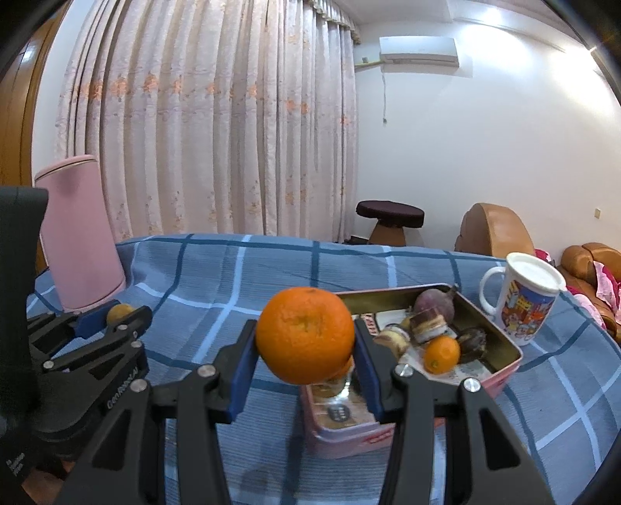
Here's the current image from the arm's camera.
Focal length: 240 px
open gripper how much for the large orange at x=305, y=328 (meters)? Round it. My estimate is 0.04 meters.
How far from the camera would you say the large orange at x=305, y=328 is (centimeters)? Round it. Somewhere near 9 centimeters.
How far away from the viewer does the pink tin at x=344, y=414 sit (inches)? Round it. Approximately 6 inches.
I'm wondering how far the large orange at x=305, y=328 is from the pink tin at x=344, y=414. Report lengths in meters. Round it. Somewhere around 0.12 meters.
